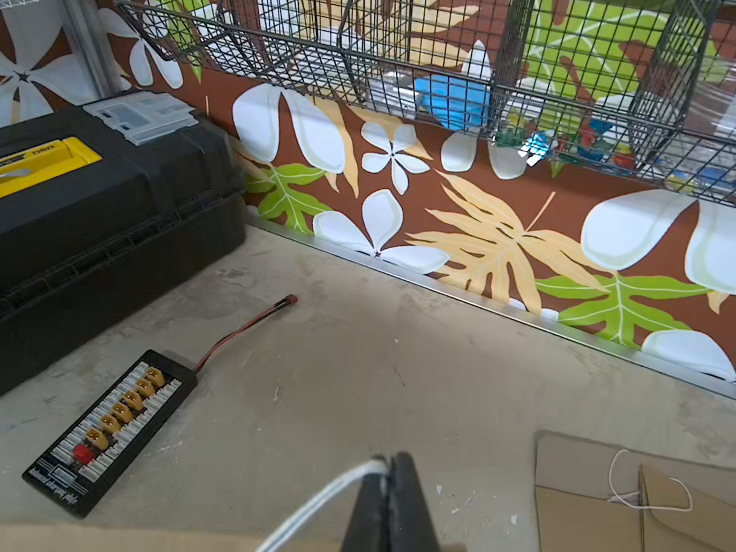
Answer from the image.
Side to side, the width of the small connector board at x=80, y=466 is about 2.7in.
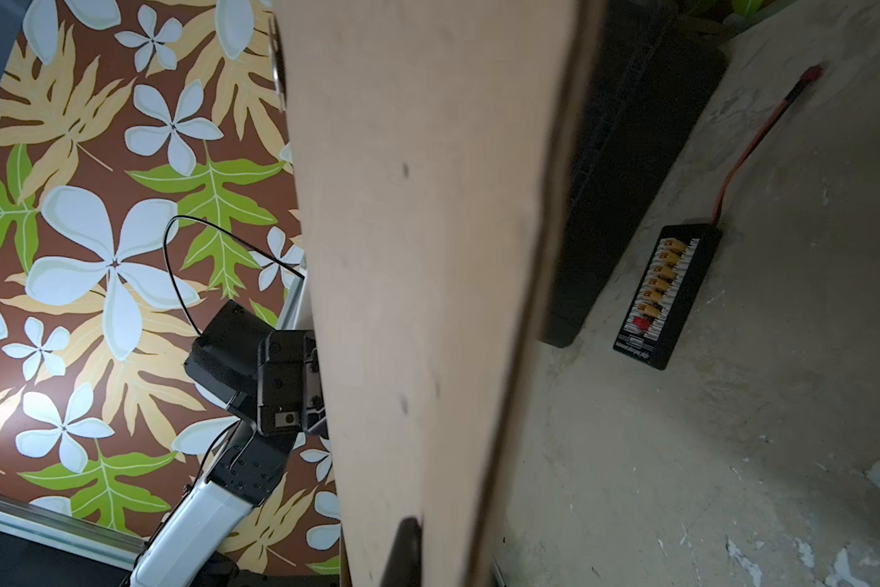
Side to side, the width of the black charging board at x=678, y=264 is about 2.3in.
